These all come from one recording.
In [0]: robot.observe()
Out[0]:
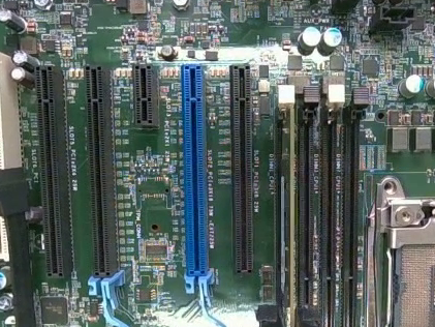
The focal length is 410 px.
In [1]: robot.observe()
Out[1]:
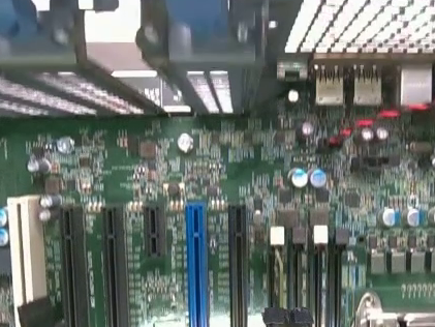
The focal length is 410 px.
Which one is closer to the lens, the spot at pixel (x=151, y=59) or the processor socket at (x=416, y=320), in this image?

the spot at pixel (x=151, y=59)

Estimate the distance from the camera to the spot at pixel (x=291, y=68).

17.7cm

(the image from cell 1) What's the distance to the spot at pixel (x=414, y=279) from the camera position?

19.9cm

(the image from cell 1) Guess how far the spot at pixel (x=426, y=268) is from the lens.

19.4cm

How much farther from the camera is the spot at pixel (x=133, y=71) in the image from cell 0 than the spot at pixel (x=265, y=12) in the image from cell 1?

8.1cm

